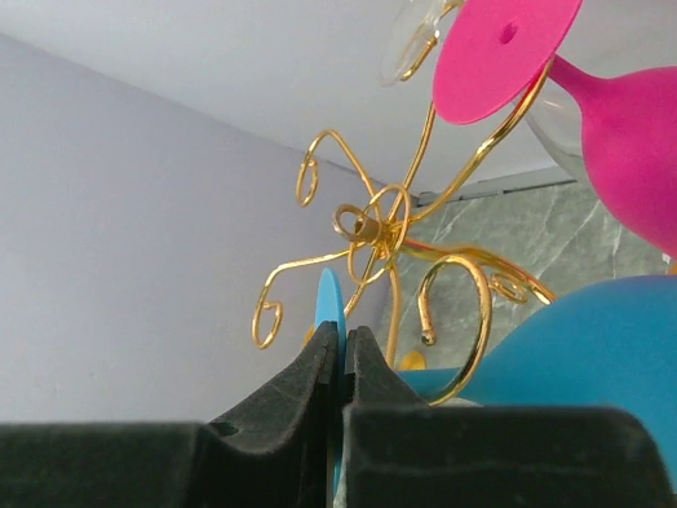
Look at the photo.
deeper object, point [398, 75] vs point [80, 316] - point [80, 316]
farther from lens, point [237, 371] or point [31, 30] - point [237, 371]
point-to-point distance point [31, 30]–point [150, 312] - 41 cm
